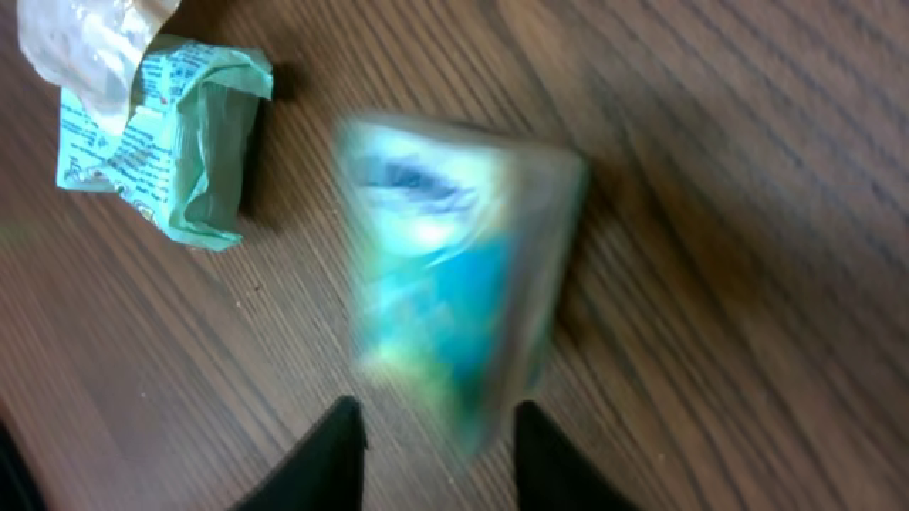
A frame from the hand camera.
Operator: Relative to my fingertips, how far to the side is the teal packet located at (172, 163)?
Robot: 3.5 inches to the left
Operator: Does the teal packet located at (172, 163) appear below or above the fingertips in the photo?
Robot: above
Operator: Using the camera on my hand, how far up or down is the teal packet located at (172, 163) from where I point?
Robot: 1.5 inches up
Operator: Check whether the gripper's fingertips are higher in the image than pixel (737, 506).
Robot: yes
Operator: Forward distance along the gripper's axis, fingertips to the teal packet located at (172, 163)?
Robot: 2.8 inches
